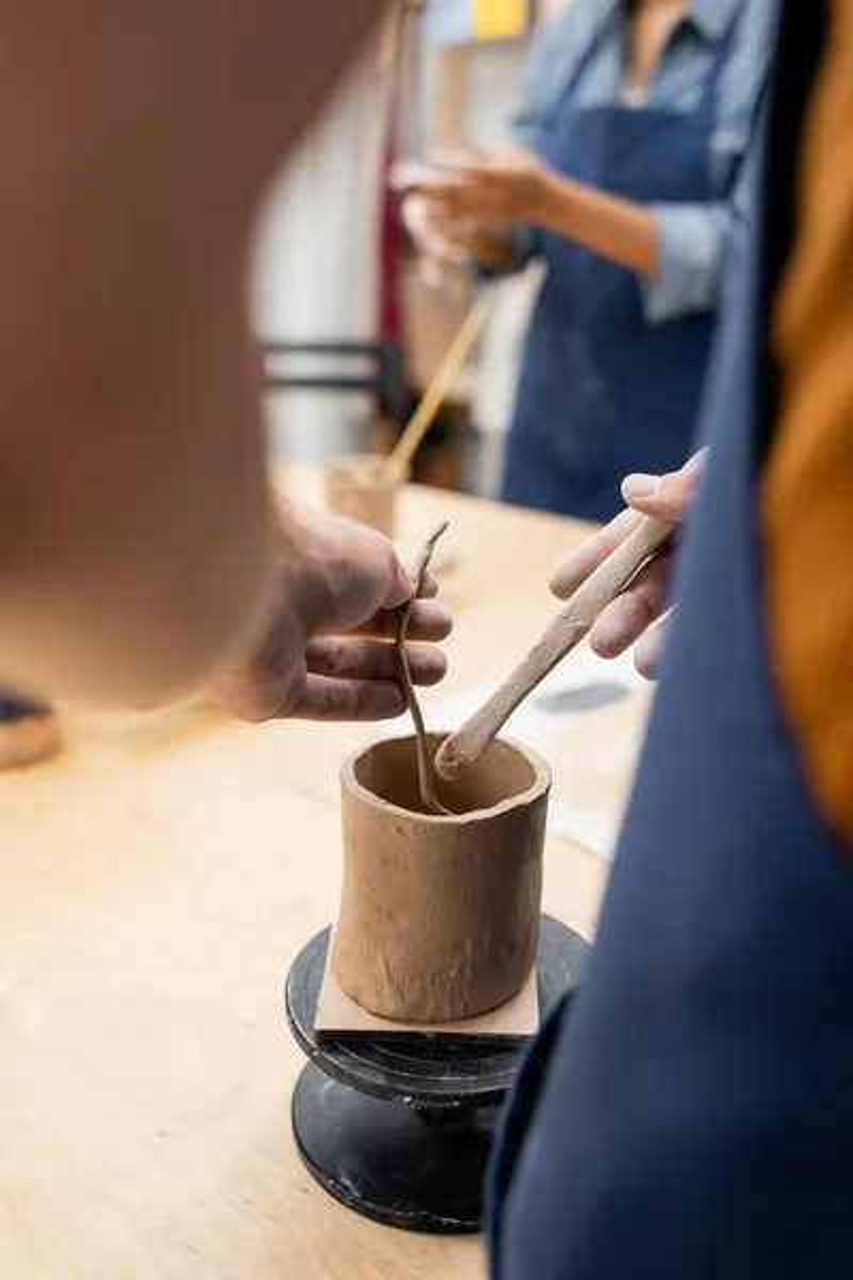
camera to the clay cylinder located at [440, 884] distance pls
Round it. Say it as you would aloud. Seventy-four centimetres.
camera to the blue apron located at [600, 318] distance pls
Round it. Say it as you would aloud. One hundred seventy-one centimetres.
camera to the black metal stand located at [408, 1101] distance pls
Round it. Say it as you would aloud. Seventy-two centimetres.
